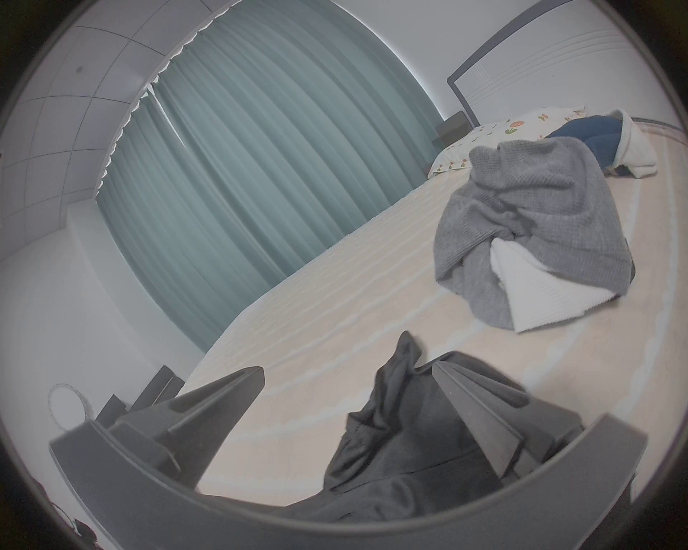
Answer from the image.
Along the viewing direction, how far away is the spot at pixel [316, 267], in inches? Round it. 34 in.
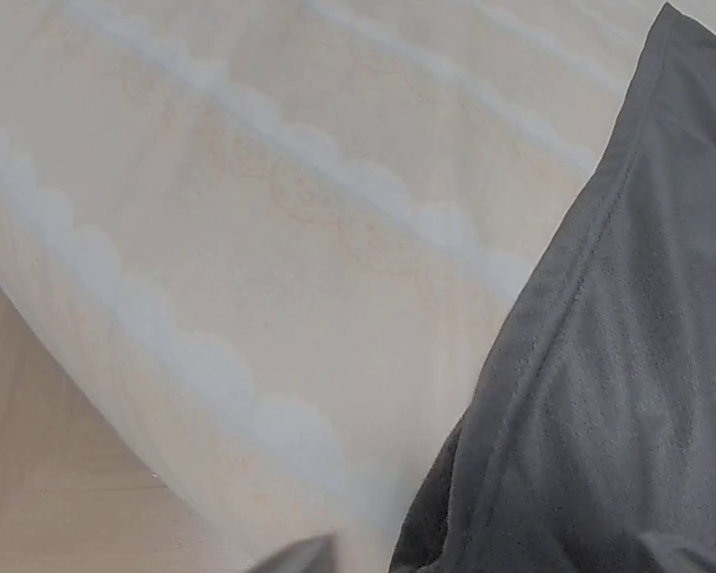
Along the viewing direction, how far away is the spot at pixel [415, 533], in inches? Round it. 4 in.
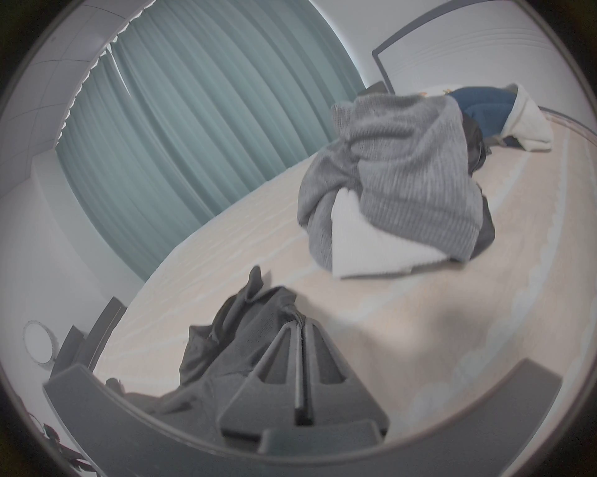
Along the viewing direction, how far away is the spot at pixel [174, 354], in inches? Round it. 7 in.
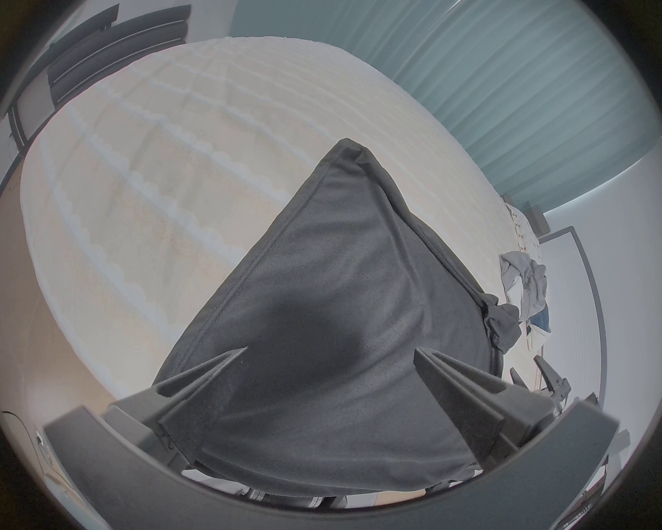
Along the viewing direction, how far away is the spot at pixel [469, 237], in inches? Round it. 14 in.
